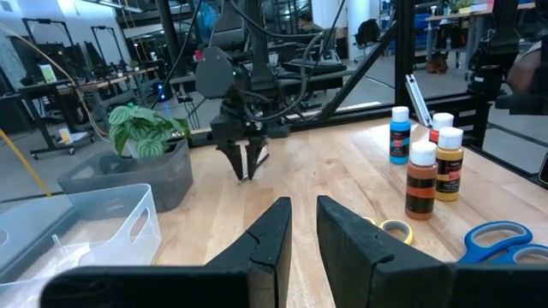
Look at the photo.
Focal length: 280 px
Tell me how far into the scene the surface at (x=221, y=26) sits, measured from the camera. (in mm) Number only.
485
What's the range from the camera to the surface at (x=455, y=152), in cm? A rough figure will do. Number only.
35
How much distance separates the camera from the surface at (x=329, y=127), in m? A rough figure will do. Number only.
0.75
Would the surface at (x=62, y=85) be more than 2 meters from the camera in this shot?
yes
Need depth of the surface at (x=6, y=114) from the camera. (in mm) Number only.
3534
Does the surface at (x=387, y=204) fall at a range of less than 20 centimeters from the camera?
no
